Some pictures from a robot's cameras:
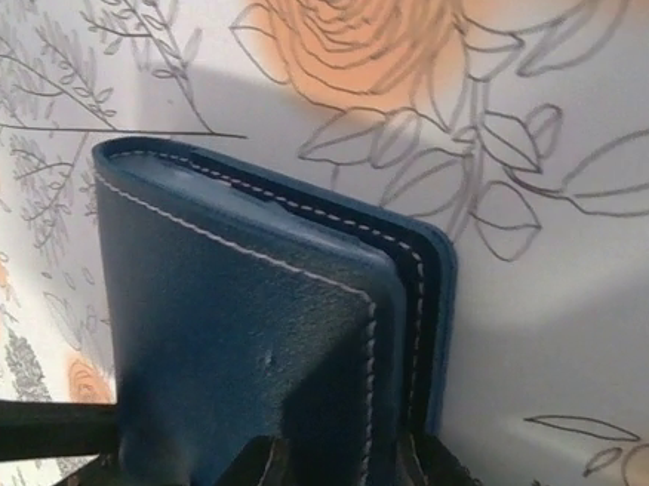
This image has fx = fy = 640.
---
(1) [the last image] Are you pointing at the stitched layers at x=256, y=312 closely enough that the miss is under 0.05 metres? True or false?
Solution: true
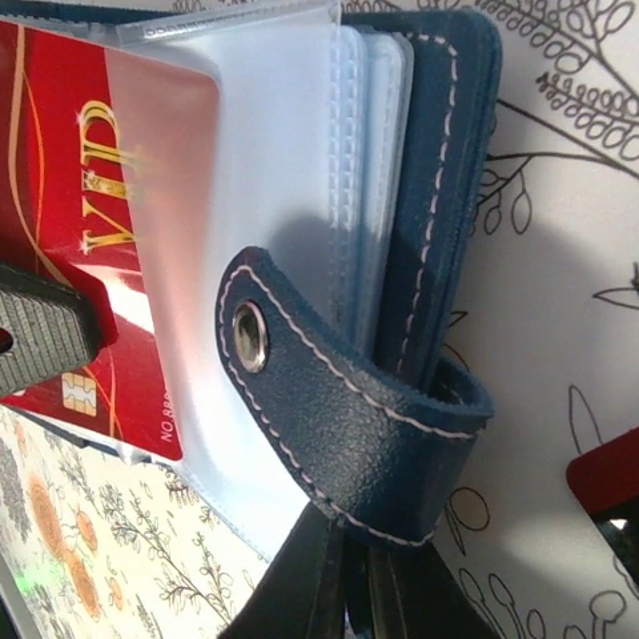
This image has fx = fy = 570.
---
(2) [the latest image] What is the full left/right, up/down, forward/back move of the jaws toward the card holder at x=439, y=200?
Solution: 0.008 metres right / 0.057 metres up / 0.008 metres back
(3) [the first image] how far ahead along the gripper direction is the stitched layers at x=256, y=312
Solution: 0.010 metres
